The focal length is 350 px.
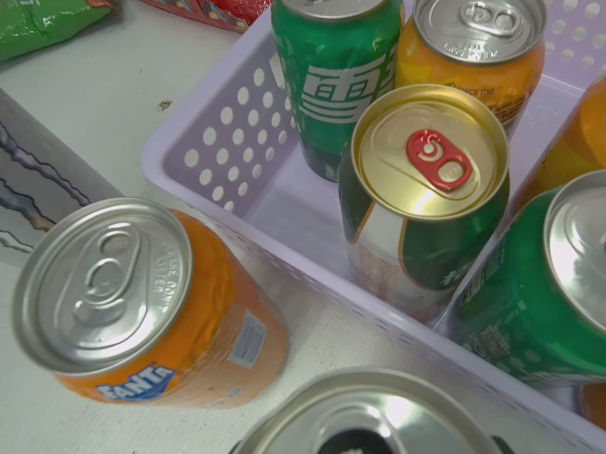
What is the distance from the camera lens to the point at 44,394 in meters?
0.22

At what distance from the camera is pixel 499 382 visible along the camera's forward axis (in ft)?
0.37

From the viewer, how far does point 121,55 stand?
0.33m

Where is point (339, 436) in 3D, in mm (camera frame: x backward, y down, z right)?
(-63, 37, 7)

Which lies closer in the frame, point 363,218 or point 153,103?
point 363,218

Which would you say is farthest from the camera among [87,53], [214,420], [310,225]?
[87,53]

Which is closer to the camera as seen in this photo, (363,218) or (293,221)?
(363,218)

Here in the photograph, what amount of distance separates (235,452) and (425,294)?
3.89 inches

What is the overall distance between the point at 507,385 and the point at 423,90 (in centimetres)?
10.4

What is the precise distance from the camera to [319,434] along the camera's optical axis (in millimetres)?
65

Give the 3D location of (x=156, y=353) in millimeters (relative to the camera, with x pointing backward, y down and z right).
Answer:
(-107, 35, -42)

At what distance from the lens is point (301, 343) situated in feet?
0.68

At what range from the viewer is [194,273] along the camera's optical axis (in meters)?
0.12

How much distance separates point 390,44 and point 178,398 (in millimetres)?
163

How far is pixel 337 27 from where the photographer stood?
155mm

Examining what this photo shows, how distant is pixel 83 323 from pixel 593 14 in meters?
0.32

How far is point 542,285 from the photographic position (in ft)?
0.33

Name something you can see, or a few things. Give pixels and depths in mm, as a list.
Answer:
- gold-topped can (426, 152): 119 mm
- orange can (139, 303): 110 mm
